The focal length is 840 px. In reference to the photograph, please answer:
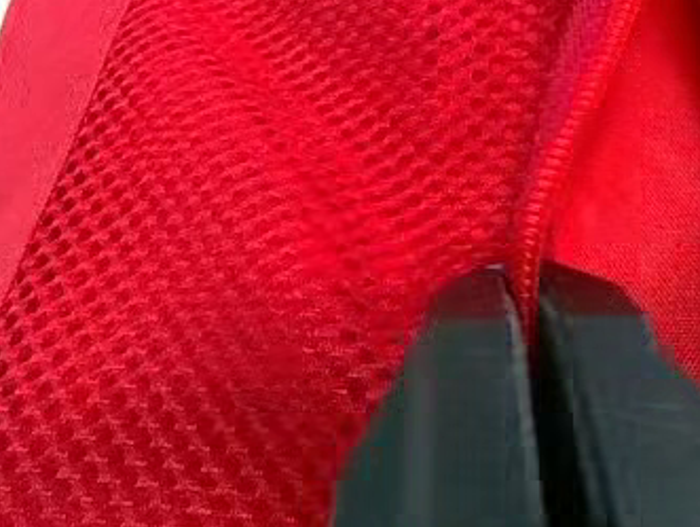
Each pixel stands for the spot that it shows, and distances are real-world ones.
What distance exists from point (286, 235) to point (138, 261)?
0.082 ft

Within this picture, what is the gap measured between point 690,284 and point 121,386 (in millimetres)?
77

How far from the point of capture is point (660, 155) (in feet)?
0.335

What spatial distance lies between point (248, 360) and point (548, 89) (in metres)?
0.054

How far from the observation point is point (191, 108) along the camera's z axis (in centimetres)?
14.3

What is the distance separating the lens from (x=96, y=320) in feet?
0.419

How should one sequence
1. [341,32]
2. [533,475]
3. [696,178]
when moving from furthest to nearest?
[341,32]
[696,178]
[533,475]

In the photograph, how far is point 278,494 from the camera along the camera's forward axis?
0.104 m

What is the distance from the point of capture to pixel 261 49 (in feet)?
0.479

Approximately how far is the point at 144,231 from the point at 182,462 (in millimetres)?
38

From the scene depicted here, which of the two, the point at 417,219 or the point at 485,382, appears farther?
the point at 417,219

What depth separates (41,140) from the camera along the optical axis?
0.523ft

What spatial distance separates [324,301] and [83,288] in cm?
4.1

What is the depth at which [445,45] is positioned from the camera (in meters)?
0.122

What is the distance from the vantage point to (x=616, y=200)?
10.1 cm

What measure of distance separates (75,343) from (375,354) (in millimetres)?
48

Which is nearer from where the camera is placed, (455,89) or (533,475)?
(533,475)

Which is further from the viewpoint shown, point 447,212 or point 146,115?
point 146,115

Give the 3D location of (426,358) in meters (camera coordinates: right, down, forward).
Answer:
(0.007, 0.008, 0.072)

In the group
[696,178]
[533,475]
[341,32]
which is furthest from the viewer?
[341,32]

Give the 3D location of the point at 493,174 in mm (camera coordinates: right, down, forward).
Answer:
(19, -12, 108)

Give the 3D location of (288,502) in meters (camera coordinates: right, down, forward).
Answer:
(-0.007, 0.029, 0.103)

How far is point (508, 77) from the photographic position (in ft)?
0.375
